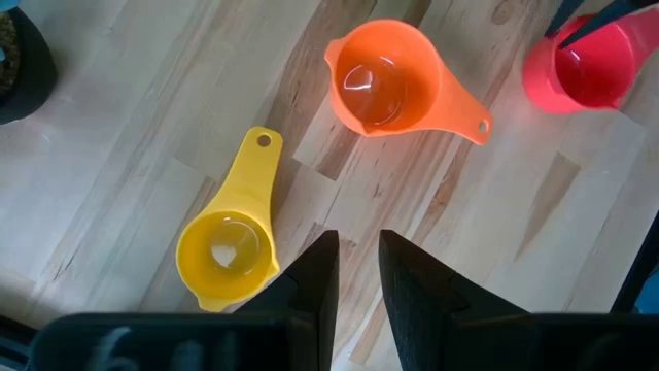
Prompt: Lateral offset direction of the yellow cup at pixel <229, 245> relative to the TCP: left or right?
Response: Left

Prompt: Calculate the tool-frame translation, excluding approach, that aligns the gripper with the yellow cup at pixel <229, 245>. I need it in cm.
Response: Left: 9.8 centimeters, down: 8.7 centimeters

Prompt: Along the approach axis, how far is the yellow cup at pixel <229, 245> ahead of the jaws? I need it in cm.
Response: About 15.3 centimeters

